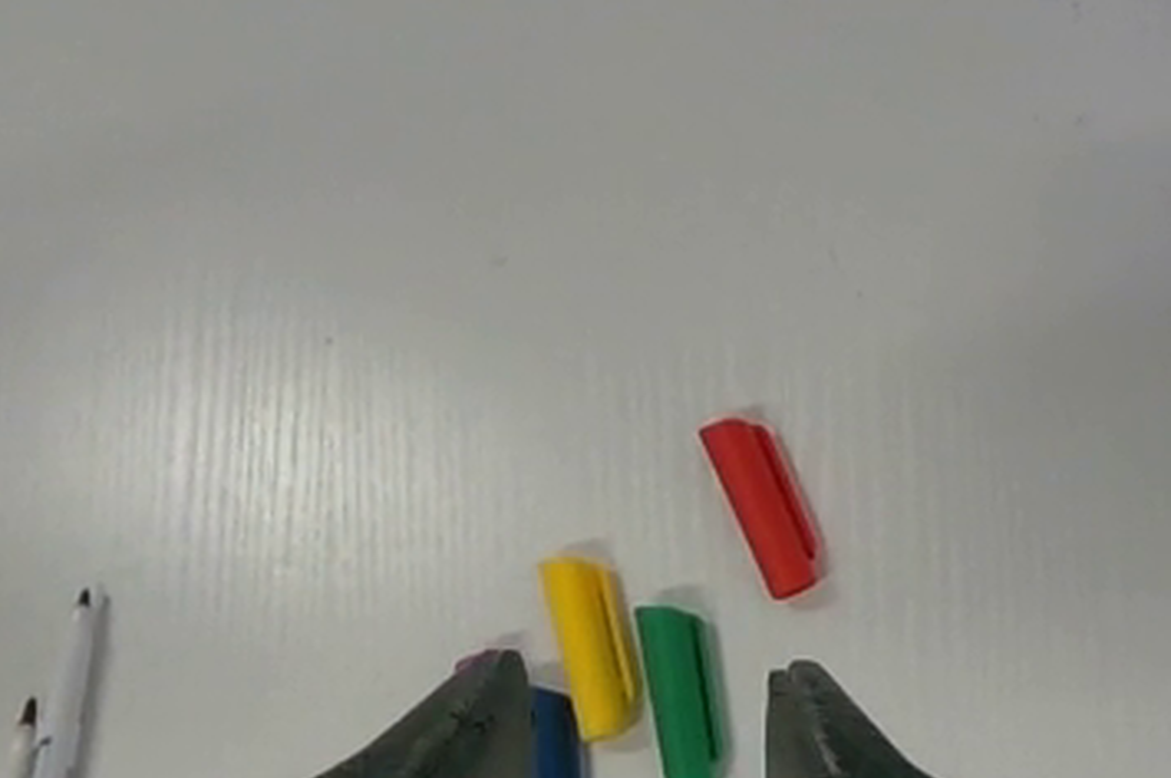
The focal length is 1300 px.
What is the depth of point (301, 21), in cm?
34.1
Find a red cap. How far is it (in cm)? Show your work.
Location: (747, 456)
Endpoints: (729, 419), (804, 587)
Apparent span = √((804 - 729)² + (587 - 419)²) = 184 px
Physical span ≈ 4.1 cm
Distance = focal length · physical span / apparent span = 1300 · 4.1 / 184 = 29.0 cm
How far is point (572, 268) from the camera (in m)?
0.312
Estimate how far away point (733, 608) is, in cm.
29.0
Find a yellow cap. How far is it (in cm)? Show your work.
Location: (578, 585)
Endpoints: (573, 560), (616, 733)
Apparent span = √((616 - 573)² + (733 - 560)²) = 178 px
Physical span ≈ 3.9 cm
Distance = focal length · physical span / apparent span = 1300 · 3.9 / 178 = 28.5 cm
